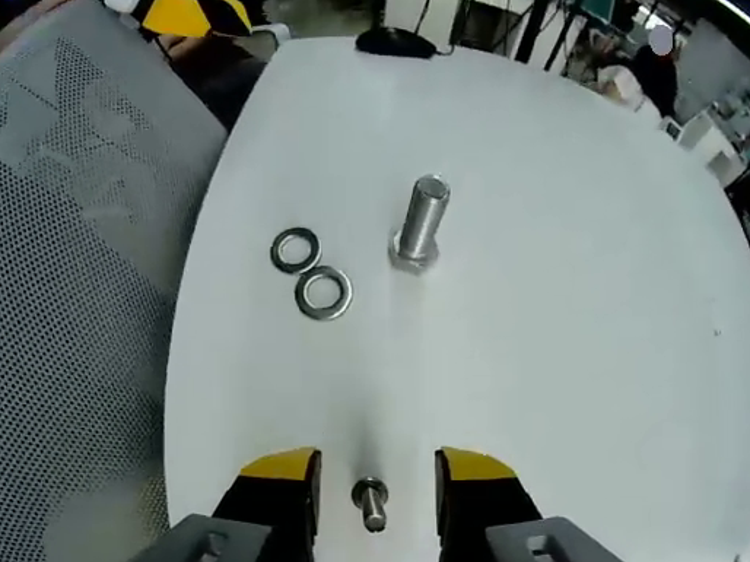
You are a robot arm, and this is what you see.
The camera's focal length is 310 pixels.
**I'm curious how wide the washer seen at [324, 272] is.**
About 4 cm

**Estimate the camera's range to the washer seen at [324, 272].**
About 20 cm

